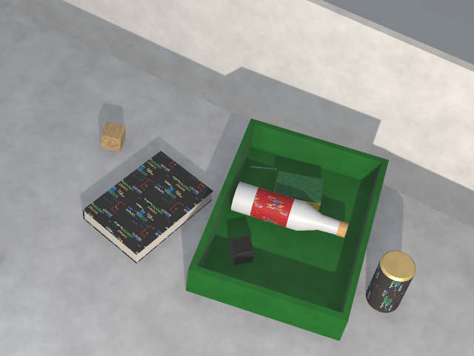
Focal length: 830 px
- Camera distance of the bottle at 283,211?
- The camera is 162 centimeters from the bottle at 283,211.
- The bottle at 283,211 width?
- That'd be about 6 centimeters.
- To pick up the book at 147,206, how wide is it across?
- 15 centimeters, roughly.
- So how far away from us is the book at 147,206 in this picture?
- Estimated at 162 centimeters.
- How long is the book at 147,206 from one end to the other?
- close to 22 centimeters
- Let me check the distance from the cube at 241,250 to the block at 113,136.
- I'd say 37 centimeters.
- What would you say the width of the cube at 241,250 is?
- About 5 centimeters.
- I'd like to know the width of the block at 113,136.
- Just about 5 centimeters.
